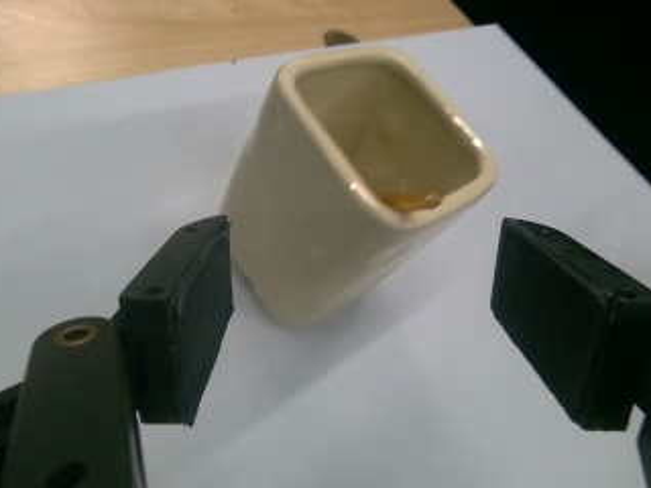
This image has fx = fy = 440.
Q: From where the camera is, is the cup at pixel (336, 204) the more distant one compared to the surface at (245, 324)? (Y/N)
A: N
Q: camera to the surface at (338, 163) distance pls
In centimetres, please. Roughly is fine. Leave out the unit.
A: 15
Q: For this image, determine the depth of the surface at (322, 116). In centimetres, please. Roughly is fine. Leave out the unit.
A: 21
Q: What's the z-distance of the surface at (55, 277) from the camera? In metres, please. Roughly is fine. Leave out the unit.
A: 0.20
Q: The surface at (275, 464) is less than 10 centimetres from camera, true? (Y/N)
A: N
